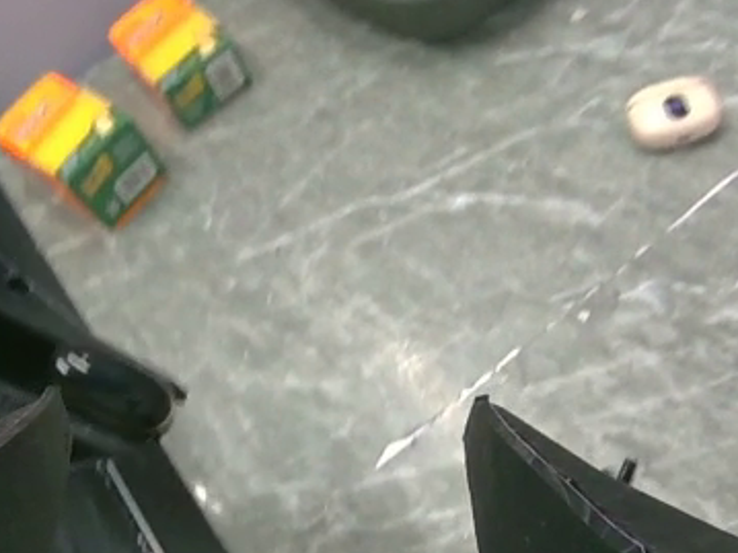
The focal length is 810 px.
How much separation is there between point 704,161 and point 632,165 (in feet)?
0.139

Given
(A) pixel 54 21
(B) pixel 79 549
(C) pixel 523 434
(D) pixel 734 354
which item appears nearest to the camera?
(C) pixel 523 434

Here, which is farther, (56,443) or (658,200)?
(658,200)

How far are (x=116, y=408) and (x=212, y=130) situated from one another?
1.340 ft

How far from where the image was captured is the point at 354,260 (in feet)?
1.850

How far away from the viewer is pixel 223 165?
0.648m

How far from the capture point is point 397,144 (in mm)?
609

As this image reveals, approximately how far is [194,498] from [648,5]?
47.6cm

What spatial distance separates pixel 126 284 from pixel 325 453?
22.3 centimetres

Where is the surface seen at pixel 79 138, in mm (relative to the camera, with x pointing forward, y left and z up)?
(607, 222, 106)

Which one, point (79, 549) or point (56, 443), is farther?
point (79, 549)

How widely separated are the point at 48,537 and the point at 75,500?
1.392 feet

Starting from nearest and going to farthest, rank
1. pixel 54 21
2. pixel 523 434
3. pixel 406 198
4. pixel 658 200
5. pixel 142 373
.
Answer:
1. pixel 523 434
2. pixel 142 373
3. pixel 658 200
4. pixel 406 198
5. pixel 54 21

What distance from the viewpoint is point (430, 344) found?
1.686 feet

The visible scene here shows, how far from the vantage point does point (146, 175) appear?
641mm

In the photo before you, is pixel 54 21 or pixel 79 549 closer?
pixel 79 549

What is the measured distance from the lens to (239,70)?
67.5 centimetres

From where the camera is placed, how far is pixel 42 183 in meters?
0.700

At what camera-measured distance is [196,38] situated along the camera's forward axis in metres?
0.666

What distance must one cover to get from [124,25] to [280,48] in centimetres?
13.9

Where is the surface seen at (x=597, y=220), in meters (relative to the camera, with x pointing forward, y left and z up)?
(0.531, -0.144, 0.035)

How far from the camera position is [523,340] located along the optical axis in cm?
49.9

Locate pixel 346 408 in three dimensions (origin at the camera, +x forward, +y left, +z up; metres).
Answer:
(0.504, 0.015, -0.083)
